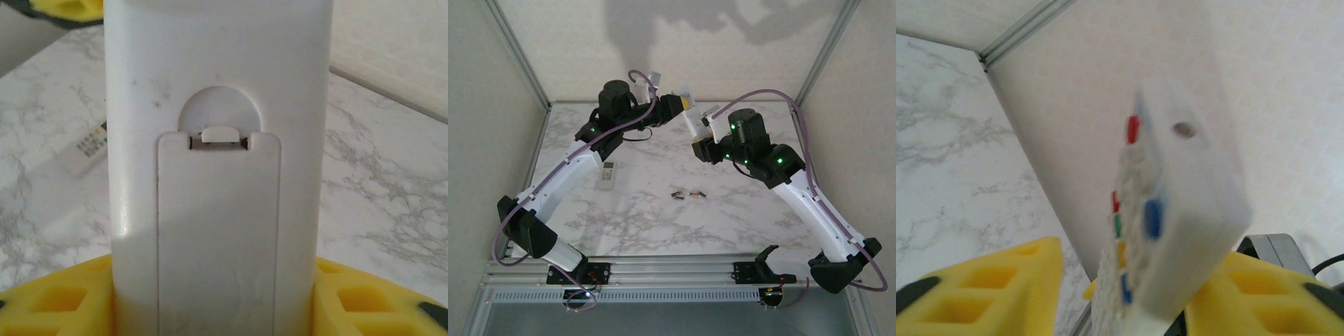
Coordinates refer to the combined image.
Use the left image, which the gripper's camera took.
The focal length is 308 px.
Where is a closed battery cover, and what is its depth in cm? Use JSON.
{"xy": [218, 234], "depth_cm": 6.4}
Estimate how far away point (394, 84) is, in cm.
55.1
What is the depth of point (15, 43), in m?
0.672
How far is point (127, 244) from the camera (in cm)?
6.5
